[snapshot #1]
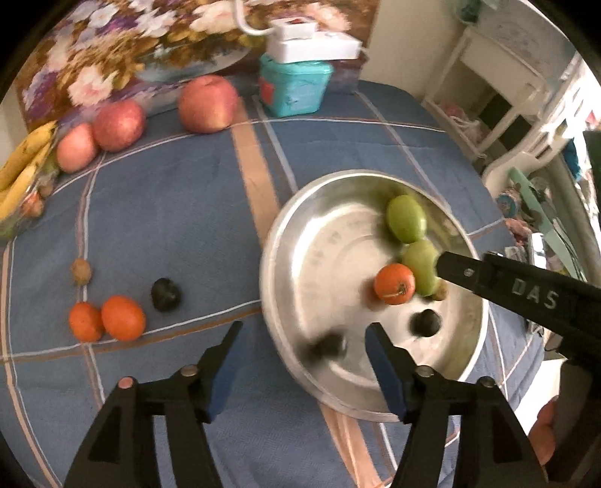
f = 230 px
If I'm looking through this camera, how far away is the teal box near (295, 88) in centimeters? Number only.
23.0
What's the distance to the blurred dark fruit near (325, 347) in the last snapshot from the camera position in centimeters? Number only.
17.9
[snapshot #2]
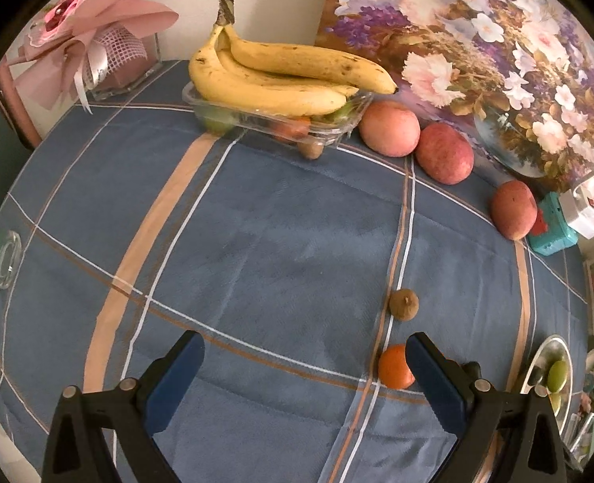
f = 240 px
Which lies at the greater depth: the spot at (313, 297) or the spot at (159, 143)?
spot at (159, 143)
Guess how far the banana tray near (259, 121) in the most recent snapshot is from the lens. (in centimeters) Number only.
20.7
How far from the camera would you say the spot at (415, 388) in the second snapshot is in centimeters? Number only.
16.3
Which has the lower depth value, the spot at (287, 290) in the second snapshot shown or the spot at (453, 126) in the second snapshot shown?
spot at (287, 290) in the second snapshot shown
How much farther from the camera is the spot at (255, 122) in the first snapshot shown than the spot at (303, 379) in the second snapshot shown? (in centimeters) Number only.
9.5
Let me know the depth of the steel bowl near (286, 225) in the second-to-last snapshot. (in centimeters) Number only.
18.0
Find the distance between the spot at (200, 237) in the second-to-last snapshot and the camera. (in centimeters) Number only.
19.0
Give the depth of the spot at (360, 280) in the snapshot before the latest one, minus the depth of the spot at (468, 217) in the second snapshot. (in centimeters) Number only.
-3.4
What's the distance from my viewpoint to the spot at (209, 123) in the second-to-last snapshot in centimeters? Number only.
21.6
